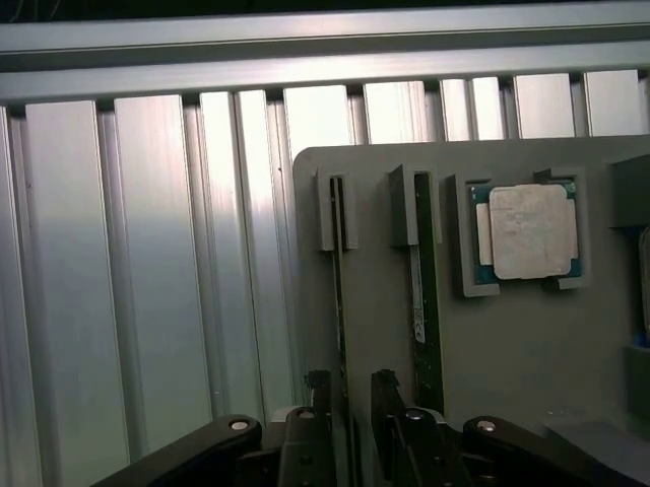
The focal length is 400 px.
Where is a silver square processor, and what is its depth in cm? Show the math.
Position in the image: (529, 213)
Edges: (528, 185), (534, 278)
Size in the image = sqrt((534 - 528)^2 + (278 - 185)^2) = 93 px
Real size: about 4.3 cm
Distance from the camera = focal length * real size / size in the image = 400 * 4.3 / 93 = 18.5 cm
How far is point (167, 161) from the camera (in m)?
0.191
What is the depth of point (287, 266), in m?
0.195
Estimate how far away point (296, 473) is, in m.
0.079
